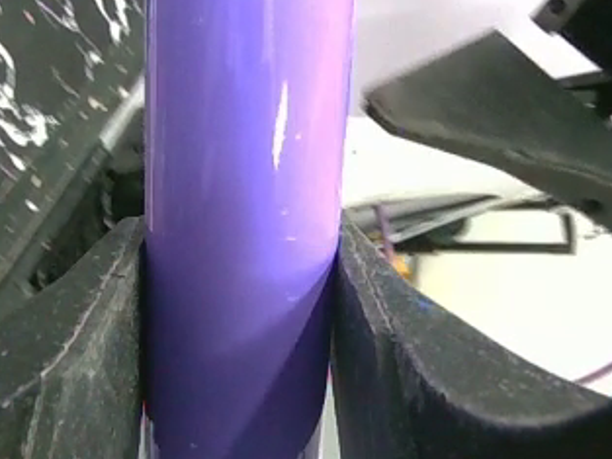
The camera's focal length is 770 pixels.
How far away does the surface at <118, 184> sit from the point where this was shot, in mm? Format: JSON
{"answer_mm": 524}
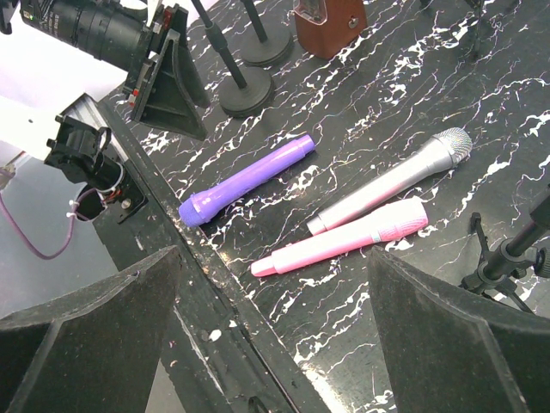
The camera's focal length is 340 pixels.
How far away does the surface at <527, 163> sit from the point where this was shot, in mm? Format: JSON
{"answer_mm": 420}
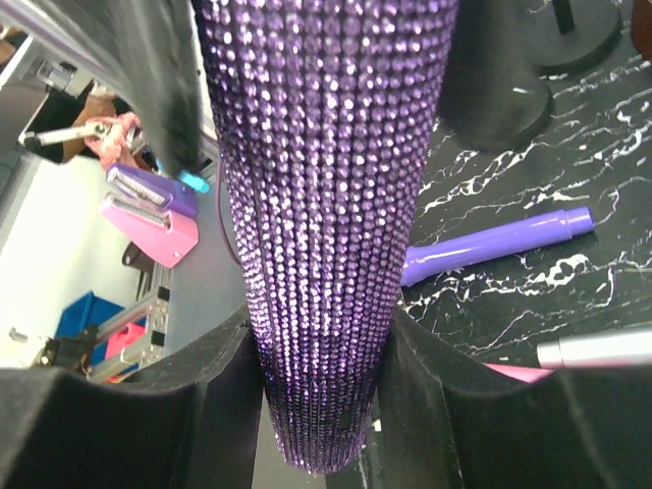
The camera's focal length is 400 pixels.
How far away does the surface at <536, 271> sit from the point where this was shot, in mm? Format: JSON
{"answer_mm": 422}
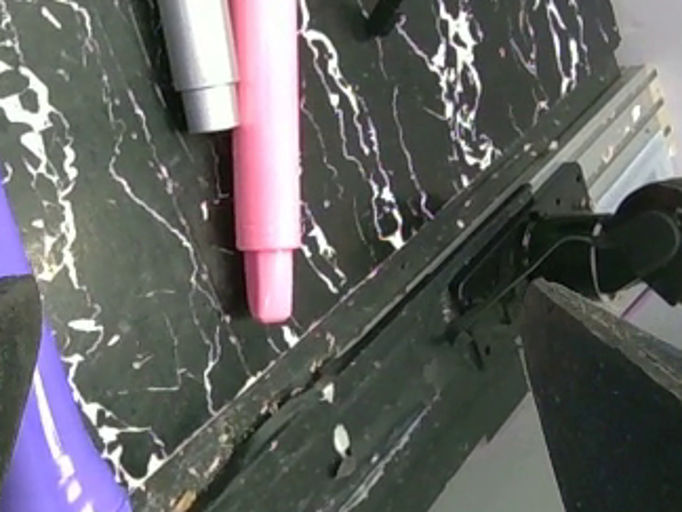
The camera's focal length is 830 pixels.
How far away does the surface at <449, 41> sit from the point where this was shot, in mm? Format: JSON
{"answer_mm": 553}
